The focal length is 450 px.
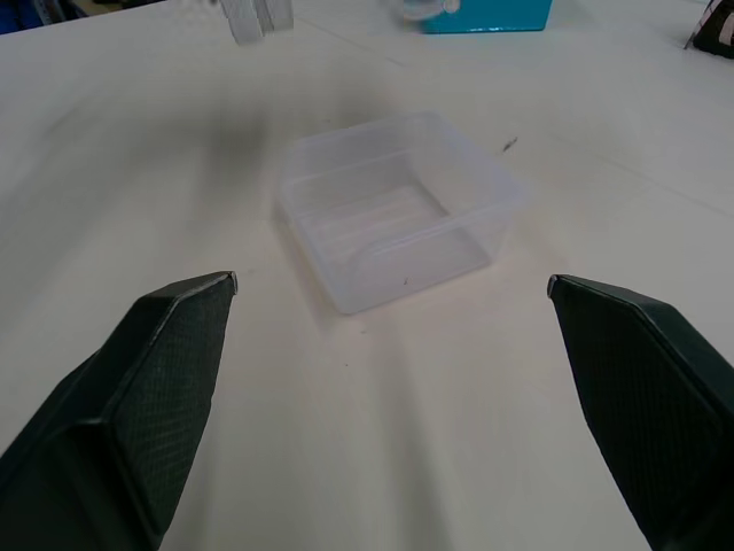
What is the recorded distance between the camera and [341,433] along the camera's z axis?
19.2cm

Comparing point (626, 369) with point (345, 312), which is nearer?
point (626, 369)

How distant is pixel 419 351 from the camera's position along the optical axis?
222 millimetres

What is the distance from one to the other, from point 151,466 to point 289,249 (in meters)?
0.224

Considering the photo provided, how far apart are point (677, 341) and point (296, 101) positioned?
15.73 inches

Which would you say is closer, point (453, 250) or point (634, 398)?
point (634, 398)

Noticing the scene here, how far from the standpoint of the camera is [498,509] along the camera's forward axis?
16.3 centimetres

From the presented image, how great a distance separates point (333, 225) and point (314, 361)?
0.350ft

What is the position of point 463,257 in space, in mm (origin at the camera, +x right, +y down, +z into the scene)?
(57, -9, 259)

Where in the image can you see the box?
[343,277]

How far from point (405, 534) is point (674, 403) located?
0.420 feet

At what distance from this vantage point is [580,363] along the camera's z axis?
0.287 feet

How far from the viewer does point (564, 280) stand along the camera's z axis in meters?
0.097

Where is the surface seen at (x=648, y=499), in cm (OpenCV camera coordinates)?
(4.2, 3.3, 6.7)

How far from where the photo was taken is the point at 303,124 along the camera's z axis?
382 millimetres

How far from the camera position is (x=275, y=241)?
0.288 metres

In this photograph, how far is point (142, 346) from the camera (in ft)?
0.206
